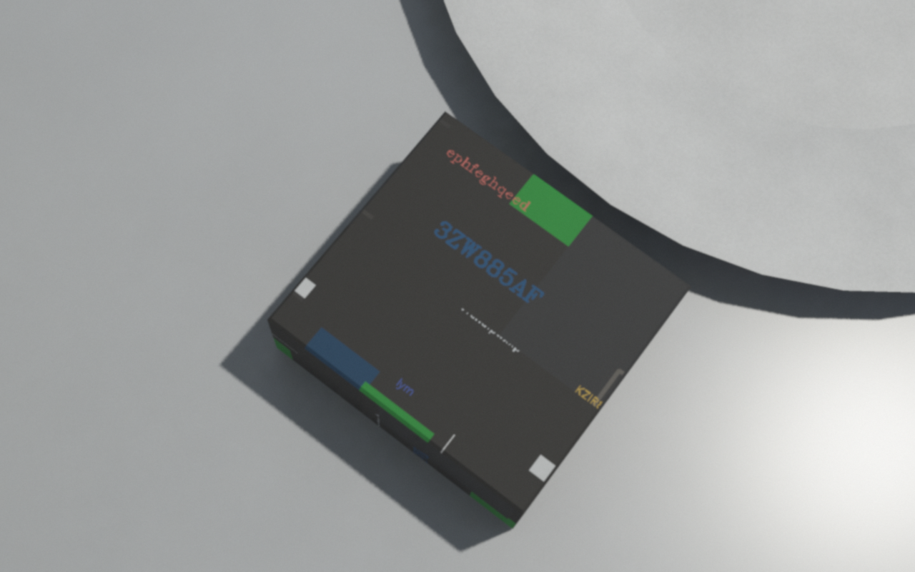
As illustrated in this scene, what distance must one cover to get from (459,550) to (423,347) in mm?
54

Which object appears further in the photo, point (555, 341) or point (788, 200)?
point (788, 200)

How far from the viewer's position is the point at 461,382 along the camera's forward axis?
0.296 m

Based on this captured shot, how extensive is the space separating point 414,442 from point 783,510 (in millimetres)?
97

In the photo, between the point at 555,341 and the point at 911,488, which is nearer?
the point at 555,341

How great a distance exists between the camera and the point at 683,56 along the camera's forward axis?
352 millimetres

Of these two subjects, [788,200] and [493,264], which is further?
[788,200]

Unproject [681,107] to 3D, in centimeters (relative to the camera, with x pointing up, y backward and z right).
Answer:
(4.9, -34.3, 6.2)

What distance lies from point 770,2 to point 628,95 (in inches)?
2.22

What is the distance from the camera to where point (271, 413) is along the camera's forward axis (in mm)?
319

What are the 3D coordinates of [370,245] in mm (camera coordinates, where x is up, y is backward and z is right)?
(10, -305, -21)

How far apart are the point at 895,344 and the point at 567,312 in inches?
3.79

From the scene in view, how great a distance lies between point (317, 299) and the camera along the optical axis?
300mm

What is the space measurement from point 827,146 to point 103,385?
0.206 m

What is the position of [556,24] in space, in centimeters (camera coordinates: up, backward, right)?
(7.3, -34.5, 2.8)

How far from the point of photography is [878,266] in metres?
0.323

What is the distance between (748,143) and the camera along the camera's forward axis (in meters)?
0.340

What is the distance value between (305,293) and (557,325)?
0.062 metres

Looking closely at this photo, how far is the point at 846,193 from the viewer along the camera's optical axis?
0.334 m

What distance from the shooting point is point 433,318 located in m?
0.300

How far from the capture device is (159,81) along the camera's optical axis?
13.64 inches
